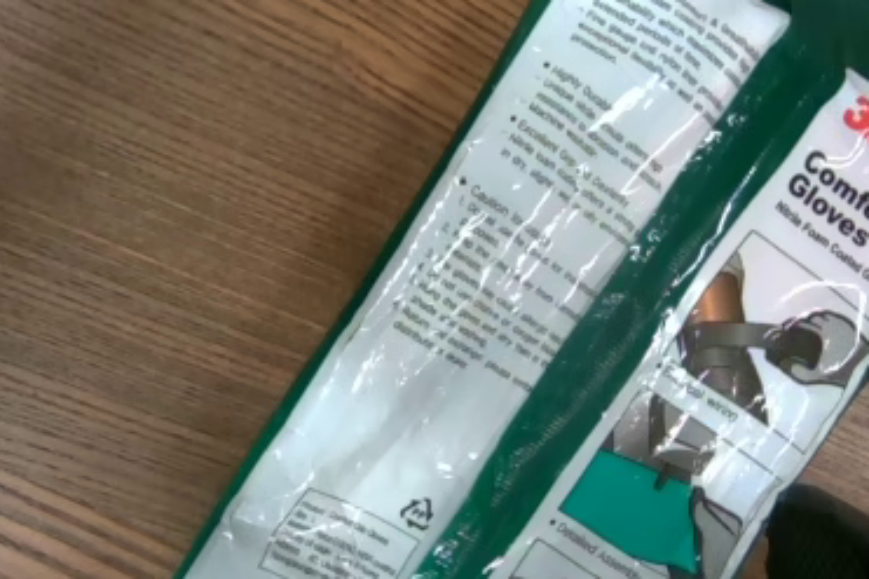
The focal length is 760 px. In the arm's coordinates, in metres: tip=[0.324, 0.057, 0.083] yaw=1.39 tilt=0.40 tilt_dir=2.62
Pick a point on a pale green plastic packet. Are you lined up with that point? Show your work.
Pale green plastic packet: pixel (746, 139)
Where the gripper would land: (329, 377)
Offset right in the image ≈ 0.103 m
Offset up in the image ≈ 0.058 m
Image right, in the arm's axes = (cos(yaw), sin(yaw)) = (cos(1.39), sin(1.39)) = (0.180, 0.984)
Image up, in the arm's axes = (-sin(yaw), cos(yaw)) = (-0.984, 0.180)
Move = offset right × image right + offset up × image up = 0.103 × (0.180, 0.984) + 0.058 × (-0.984, 0.180) = (-0.039, 0.112) m
Goal = tip + move = (0.324, 0.057) + (-0.039, 0.112) = (0.285, 0.169) m
Distance to move = √((-0.039)² + 0.112²) = 0.119 m
Lined up (within 0.02 m)? 0.119 ≥ 0.02, so no
